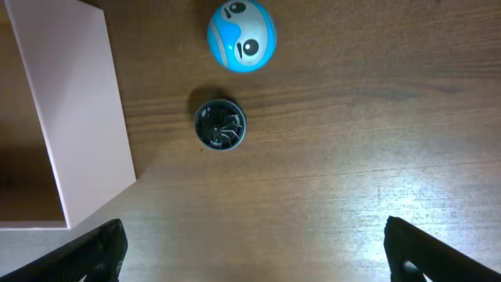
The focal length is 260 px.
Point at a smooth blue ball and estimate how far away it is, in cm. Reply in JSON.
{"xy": [243, 30], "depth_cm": 19.4}
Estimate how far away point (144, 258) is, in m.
0.329
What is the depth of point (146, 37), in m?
0.262
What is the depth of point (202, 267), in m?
0.324
